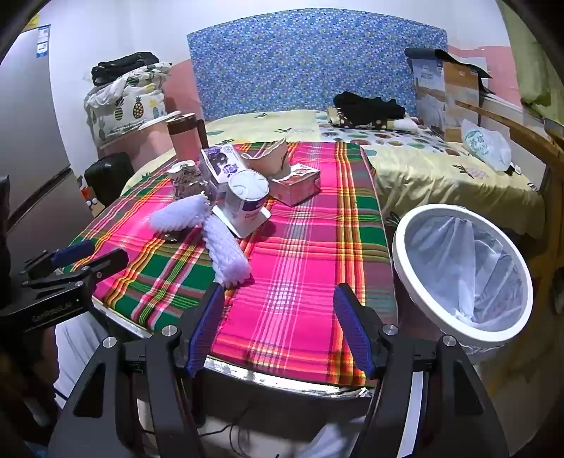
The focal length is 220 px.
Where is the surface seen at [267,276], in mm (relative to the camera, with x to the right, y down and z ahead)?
(-9, 44, 225)

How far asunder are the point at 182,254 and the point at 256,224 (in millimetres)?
107

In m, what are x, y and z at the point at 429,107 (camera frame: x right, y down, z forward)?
(0.948, -0.783, 0.920)

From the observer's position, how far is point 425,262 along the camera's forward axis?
30.2cm

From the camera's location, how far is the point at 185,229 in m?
0.307

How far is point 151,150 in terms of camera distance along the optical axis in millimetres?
1060

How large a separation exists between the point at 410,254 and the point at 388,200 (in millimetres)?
401

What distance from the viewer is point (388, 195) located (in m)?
0.621

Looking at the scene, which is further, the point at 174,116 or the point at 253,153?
the point at 174,116

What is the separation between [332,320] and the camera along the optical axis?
176mm

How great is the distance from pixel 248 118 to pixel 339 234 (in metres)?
1.359

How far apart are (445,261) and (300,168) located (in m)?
0.305

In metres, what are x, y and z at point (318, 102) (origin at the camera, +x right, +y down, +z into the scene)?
(0.296, -0.920, 1.301)

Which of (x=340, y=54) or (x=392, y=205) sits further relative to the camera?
(x=340, y=54)

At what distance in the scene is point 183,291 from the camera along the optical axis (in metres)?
0.216

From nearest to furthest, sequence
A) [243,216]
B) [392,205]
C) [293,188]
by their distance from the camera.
[243,216] < [293,188] < [392,205]

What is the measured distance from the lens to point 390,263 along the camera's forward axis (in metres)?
0.220

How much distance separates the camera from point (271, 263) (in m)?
0.238

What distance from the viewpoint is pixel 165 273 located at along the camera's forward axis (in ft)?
0.785

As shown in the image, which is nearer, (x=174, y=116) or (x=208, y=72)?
(x=174, y=116)

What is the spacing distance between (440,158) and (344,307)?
899 mm

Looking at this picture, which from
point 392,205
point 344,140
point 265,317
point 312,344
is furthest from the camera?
point 344,140
